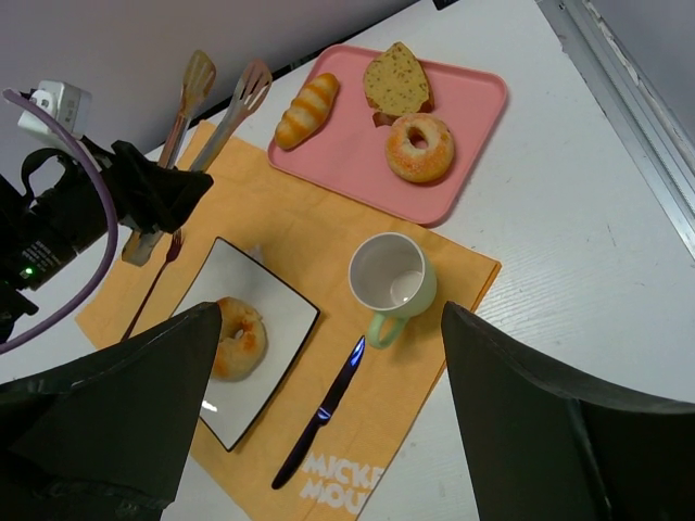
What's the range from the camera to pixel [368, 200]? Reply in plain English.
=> The distance between the lens and pixel [368, 200] is 22.4 in.
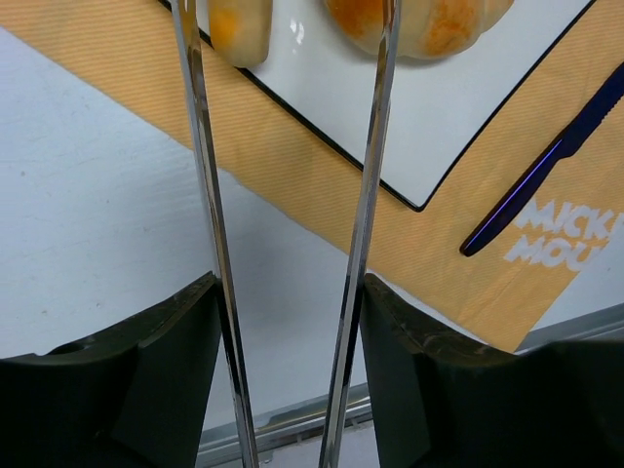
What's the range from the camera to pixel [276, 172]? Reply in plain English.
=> The distance between the lens and pixel [276, 172] is 9.4 in.
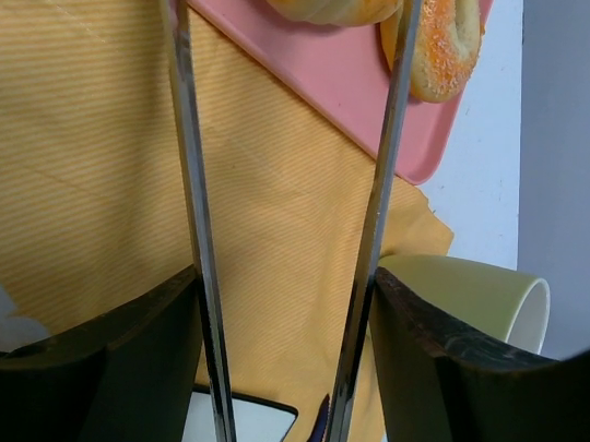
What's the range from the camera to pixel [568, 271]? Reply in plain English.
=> The distance between the lens and pixel [568, 271] is 22.0 in.
